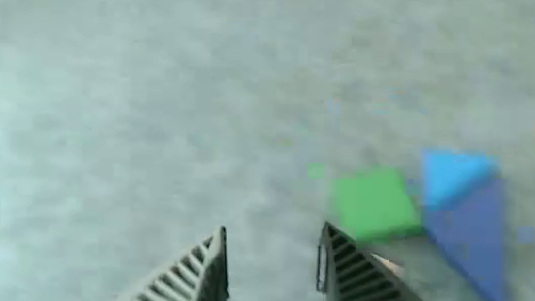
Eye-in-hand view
The true width of the green square at x=377, y=203 is 3 cm.
Seen from the camera, the green square at x=377, y=203 lies at a depth of 21 cm.
